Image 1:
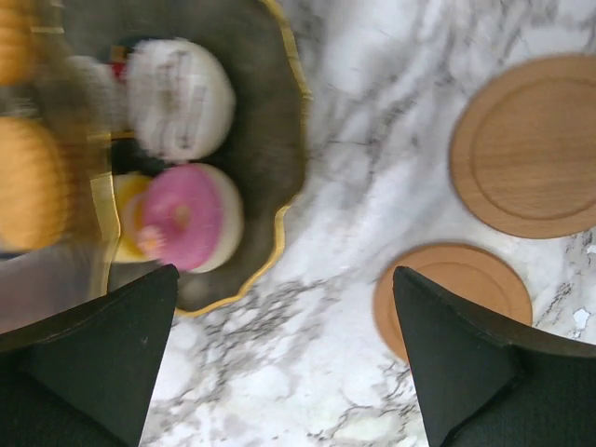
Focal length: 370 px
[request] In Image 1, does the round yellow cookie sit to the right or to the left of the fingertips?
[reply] Left.
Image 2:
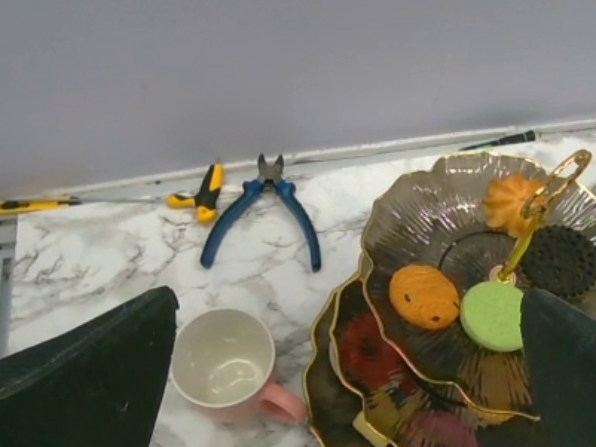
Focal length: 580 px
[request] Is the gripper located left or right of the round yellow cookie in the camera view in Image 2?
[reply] Left.
